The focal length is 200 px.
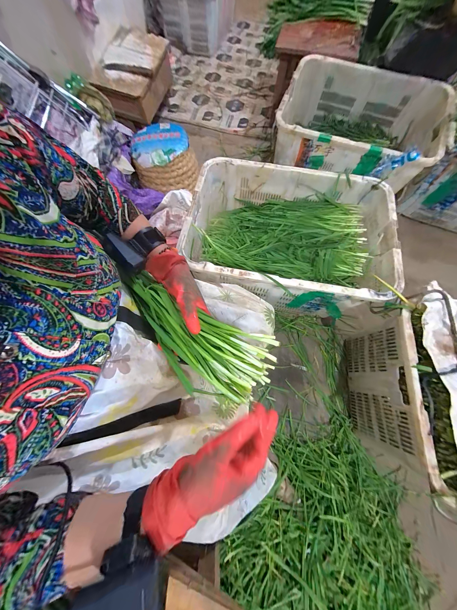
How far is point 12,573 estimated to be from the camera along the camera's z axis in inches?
7.36

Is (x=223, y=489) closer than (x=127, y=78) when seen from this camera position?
Yes

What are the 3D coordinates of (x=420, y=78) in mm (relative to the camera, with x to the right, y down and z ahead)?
(899, -1058, 923)

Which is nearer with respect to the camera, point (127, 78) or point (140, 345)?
point (140, 345)

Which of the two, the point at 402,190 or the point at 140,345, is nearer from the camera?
the point at 140,345

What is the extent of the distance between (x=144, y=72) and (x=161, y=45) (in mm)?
308

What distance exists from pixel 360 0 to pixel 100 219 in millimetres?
1848

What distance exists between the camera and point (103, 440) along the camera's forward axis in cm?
29.7

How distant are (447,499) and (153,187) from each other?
4.991 feet

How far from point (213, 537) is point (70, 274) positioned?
0.521m

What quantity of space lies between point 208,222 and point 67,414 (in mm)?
846

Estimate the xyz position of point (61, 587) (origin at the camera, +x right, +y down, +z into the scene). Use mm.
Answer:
(-160, 271, 190)

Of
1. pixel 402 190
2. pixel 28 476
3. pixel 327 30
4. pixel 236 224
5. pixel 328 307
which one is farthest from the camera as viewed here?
pixel 327 30

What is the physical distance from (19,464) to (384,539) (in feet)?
3.487

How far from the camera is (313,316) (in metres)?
0.933

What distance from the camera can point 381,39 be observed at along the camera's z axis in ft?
3.144

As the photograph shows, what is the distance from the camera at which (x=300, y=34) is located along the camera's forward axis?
1164 millimetres

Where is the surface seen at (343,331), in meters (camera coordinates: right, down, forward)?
(0.530, 0.123, 0.911)

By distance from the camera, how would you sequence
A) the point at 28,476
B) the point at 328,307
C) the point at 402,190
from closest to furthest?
the point at 28,476 < the point at 328,307 < the point at 402,190

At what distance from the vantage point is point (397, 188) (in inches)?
38.11

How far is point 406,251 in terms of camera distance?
3.591ft

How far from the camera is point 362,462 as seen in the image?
744mm

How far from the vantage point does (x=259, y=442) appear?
9.37 inches
